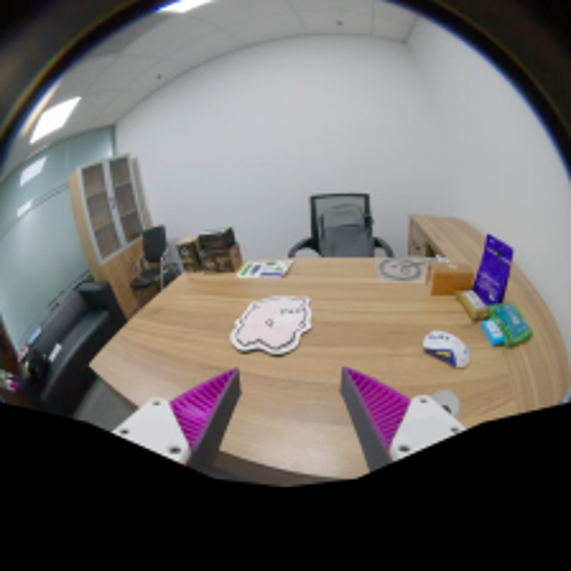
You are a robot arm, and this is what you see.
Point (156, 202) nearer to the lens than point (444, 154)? nope
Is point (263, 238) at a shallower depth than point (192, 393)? nope
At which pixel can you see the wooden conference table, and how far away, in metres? (307, 383), 0.4m
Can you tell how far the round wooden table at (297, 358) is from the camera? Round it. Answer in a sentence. There isn't a round wooden table in this view.
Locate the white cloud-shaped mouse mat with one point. (271, 322)
